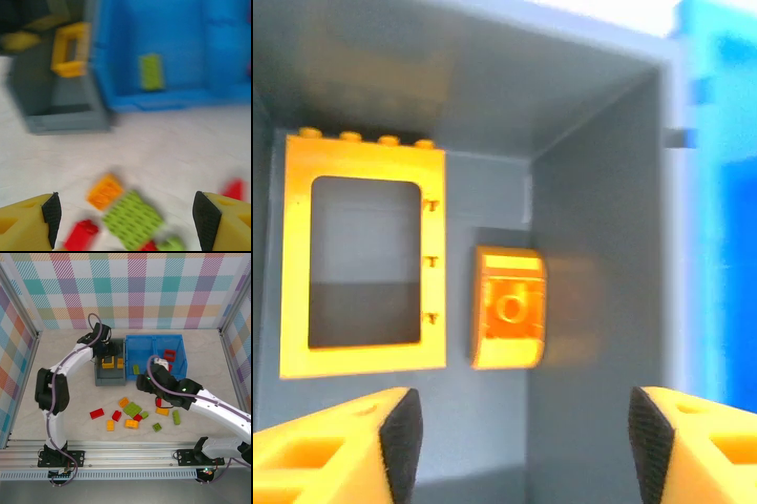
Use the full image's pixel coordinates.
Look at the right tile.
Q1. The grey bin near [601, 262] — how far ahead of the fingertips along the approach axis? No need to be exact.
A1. 76 mm

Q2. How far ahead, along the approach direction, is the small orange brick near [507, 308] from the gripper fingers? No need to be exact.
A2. 102 mm

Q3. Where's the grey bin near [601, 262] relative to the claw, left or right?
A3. Right

